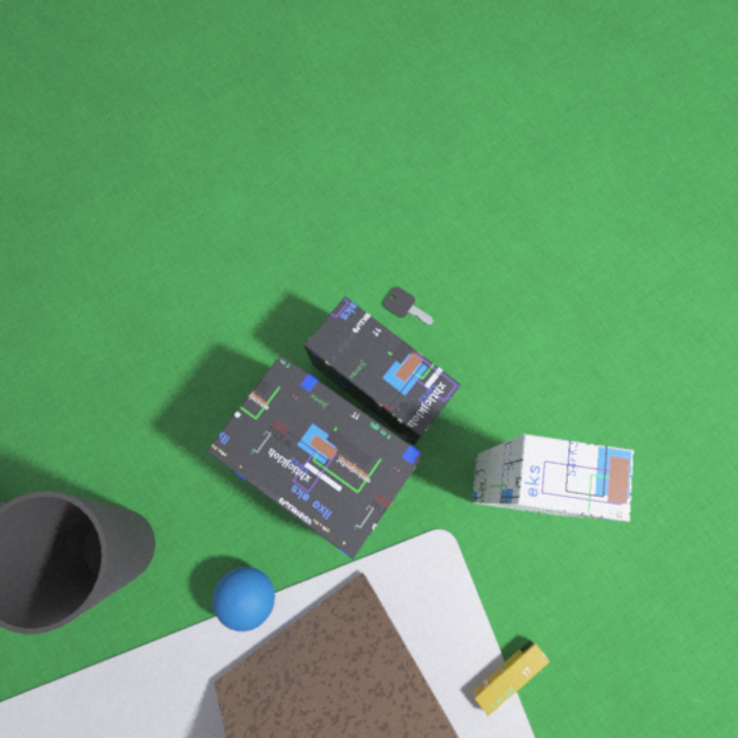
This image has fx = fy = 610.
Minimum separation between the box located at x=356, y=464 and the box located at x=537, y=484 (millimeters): 46
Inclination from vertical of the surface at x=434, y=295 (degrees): 90
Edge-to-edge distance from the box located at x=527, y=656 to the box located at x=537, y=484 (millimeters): 90
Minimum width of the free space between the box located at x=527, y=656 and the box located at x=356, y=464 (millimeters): 128
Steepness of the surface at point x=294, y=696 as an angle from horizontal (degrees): 46
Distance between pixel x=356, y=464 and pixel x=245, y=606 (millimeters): 124
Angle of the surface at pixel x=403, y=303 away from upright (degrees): 89
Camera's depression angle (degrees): 78
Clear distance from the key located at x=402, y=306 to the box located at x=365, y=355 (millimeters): 28
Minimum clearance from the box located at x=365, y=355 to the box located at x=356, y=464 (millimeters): 10
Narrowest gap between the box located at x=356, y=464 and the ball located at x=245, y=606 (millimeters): 49
